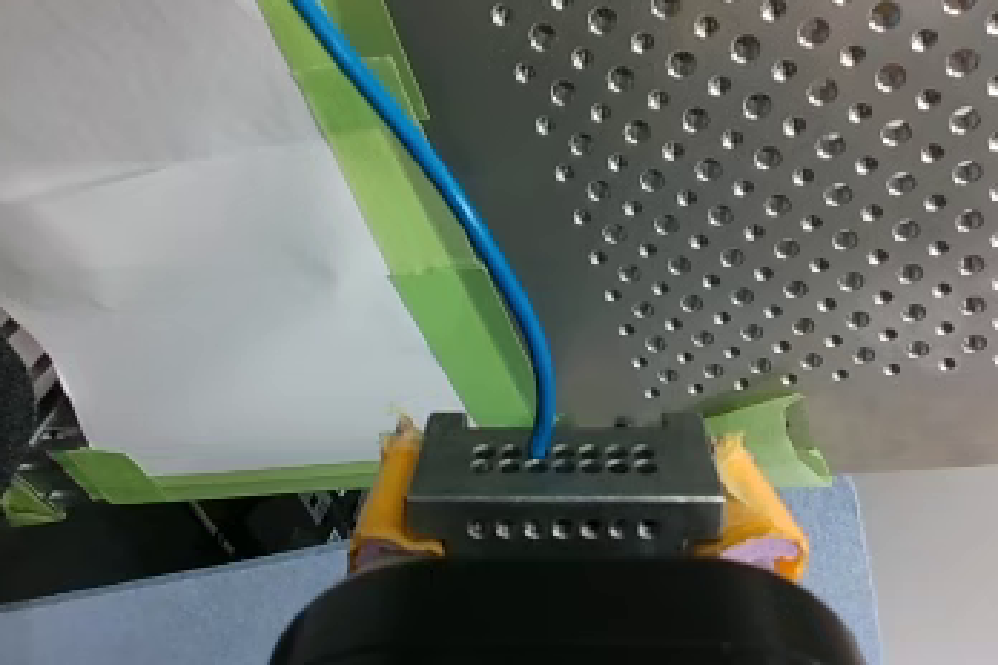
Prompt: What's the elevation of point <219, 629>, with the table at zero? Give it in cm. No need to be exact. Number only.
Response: 7

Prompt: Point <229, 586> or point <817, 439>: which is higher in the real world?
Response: point <229, 586>

